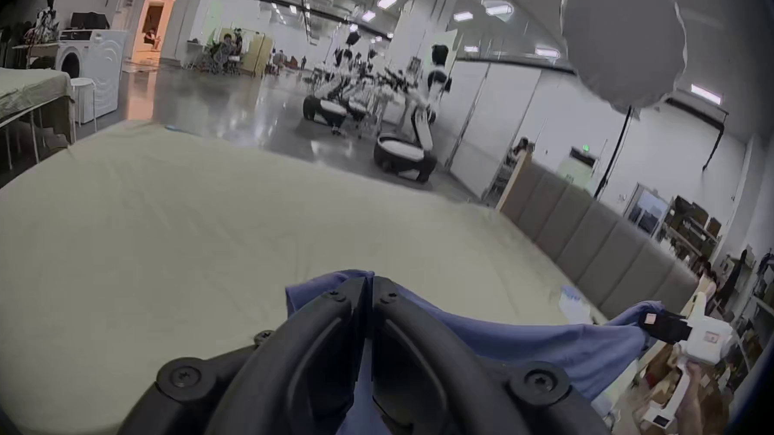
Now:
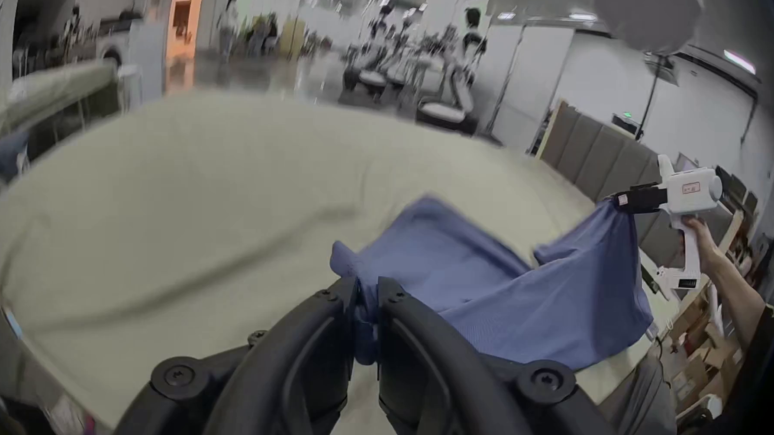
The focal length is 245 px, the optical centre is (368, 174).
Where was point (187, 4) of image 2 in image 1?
[160, 7]
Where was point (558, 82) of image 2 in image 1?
[521, 121]
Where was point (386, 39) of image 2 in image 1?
[351, 68]
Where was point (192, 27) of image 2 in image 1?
[160, 34]
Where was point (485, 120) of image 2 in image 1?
[443, 157]
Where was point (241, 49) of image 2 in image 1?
[205, 62]
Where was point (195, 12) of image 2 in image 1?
[165, 19]
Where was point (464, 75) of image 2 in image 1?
[426, 114]
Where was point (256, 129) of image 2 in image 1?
[192, 192]
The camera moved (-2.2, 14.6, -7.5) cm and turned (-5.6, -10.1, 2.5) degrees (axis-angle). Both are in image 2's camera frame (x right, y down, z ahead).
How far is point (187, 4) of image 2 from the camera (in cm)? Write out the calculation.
In image 1: (160, 7)
Lens distortion: too large to triangulate
Estimated depth ≈ 479.1 cm
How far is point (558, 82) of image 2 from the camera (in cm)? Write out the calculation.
In image 1: (521, 121)
Lens distortion: too large to triangulate
Estimated depth ≈ 216.0 cm
